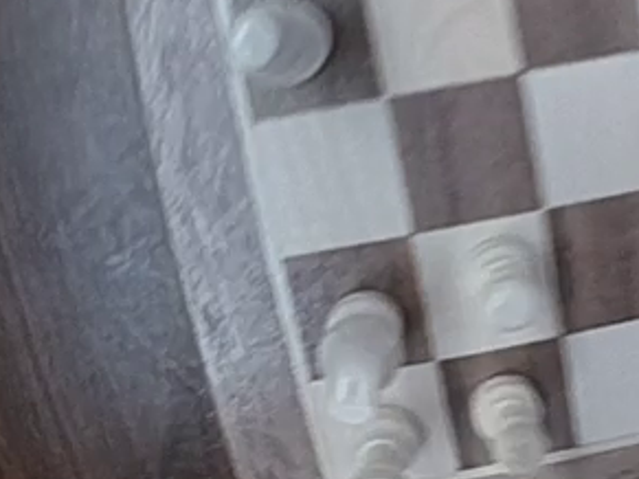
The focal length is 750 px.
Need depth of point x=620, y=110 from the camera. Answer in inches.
Approximately 5.9 in.
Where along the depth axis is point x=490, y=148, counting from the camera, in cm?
Roughly 15.6 cm.
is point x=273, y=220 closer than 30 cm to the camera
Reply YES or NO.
YES
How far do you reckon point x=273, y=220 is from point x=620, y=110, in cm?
My estimate is 8.0 cm.
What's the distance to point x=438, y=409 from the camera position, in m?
Looks like 0.172 m.
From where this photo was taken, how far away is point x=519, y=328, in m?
Point x=519, y=328 sits about 0.165 m away.
